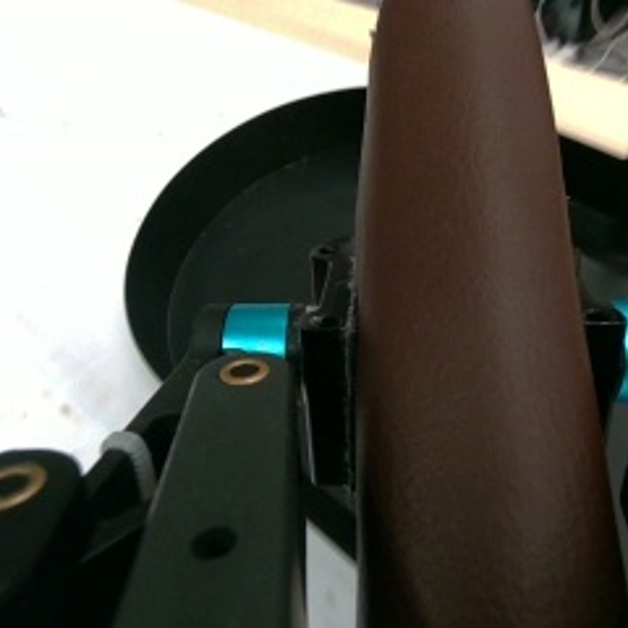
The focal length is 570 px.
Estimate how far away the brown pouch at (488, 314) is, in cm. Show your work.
Actual size ~ 3.2 cm
Opposite edges: (357, 317), (582, 312)
Size in pixels = sqrt((582 - 357)**2 + (317 - 312)**2) = 225 px
Distance from the camera = focal length * actual size / size in pixels = 570 * 3.2 / 225 = 8.1 cm
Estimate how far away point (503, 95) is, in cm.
8.8
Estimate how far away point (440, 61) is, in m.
0.091
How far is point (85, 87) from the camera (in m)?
0.316
